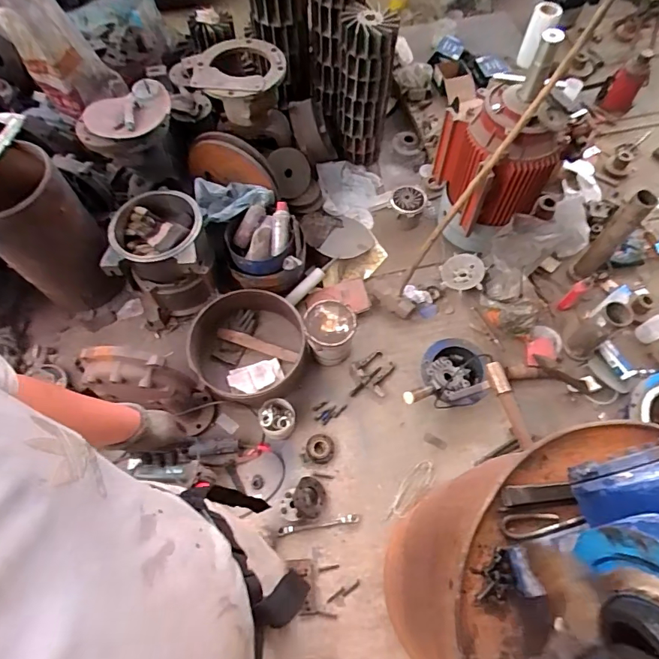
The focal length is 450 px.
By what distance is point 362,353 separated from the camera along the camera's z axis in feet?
5.952

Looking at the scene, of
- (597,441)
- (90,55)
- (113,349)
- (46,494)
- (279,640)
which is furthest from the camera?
(90,55)

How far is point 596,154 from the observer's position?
2.176 meters

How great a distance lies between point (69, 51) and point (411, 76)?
1.475 meters

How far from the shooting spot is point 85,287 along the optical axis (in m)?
1.768

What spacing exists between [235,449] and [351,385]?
0.478 meters

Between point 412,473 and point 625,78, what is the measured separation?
2118mm

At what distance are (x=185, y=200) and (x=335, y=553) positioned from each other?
1.364 metres

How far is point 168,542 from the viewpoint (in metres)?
0.347

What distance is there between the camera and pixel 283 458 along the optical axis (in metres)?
1.584

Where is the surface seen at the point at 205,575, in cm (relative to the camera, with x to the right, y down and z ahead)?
(-9.9, 19.6, 36.1)

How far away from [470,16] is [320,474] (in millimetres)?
2375

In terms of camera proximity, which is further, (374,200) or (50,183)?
(374,200)

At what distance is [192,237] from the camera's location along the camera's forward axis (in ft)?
5.278

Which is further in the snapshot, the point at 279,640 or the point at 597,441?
the point at 597,441

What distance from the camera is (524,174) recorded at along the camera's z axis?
4.938 ft

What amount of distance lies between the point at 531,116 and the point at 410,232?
69.2cm

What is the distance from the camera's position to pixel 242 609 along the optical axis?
14.85 inches

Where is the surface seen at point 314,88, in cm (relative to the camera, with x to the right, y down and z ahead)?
(-6.7, -109.9, 206.7)

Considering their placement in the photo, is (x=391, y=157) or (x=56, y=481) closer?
(x=56, y=481)

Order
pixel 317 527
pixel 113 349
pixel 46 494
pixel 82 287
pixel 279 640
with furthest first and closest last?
1. pixel 82 287
2. pixel 317 527
3. pixel 113 349
4. pixel 279 640
5. pixel 46 494

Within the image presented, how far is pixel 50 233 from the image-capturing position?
1555 millimetres

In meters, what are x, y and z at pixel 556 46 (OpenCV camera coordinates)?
(0.657, -0.820, 1.310)
